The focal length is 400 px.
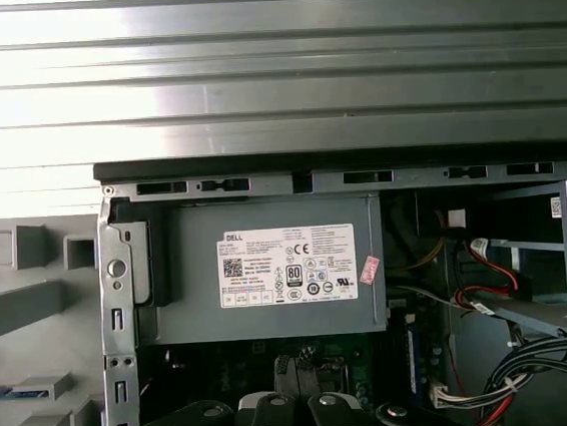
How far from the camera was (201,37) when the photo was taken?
1.256ft

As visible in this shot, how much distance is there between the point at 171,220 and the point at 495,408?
29.6 centimetres

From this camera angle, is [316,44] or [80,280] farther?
[316,44]

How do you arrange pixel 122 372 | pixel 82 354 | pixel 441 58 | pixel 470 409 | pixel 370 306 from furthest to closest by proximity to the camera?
1. pixel 441 58
2. pixel 82 354
3. pixel 470 409
4. pixel 370 306
5. pixel 122 372

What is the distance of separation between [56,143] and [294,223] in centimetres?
27.8

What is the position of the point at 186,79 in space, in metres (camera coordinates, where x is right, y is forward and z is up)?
(-0.093, 0.381, 0.128)

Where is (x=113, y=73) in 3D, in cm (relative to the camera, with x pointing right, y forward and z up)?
(-16.4, 37.7, 13.4)

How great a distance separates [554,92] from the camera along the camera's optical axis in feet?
1.300

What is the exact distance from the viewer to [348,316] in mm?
224

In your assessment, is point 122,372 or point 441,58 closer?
point 122,372

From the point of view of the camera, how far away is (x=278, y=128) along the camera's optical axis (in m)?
0.383

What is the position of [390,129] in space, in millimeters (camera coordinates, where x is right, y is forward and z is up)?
(103, 388, 80)

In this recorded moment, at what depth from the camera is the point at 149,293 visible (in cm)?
20.8

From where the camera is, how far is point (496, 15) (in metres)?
0.398

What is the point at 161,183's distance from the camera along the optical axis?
0.212 m

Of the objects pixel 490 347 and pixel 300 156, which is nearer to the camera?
pixel 300 156

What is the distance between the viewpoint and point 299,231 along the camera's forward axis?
8.83 inches

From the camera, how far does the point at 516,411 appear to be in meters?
0.388

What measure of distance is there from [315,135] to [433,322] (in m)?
0.206

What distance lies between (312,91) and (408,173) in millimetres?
196

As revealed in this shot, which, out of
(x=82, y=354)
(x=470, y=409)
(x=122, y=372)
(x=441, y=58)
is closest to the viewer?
(x=122, y=372)

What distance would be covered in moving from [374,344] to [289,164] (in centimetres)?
22.3

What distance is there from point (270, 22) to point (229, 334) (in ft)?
0.995
